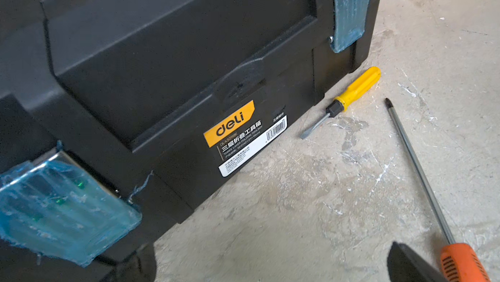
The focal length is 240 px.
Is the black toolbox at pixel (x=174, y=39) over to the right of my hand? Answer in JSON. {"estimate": false}
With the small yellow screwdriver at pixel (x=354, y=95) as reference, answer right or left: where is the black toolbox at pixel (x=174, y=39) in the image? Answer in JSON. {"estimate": "left"}
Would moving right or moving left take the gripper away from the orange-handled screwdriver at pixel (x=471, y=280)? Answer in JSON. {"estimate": "left"}
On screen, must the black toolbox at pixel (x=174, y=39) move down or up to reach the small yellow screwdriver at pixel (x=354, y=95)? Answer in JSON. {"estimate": "down"}
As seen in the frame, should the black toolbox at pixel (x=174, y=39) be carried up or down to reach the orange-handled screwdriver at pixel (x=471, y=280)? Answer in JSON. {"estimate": "down"}
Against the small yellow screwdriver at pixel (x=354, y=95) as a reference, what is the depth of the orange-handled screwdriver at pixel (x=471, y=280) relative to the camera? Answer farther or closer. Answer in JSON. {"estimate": "closer"}
